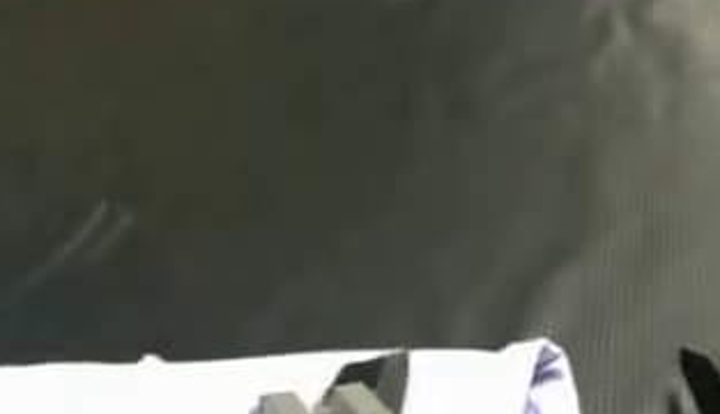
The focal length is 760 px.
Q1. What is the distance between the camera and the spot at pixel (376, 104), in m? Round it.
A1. 0.38 m

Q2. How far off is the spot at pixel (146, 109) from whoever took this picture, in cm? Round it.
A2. 44 cm

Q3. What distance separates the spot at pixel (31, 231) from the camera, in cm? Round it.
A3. 38 cm

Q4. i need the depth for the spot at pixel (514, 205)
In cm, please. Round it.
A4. 30 cm

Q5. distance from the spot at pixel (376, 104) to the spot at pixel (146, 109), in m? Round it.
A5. 0.13 m

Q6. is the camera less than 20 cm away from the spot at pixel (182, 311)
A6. no

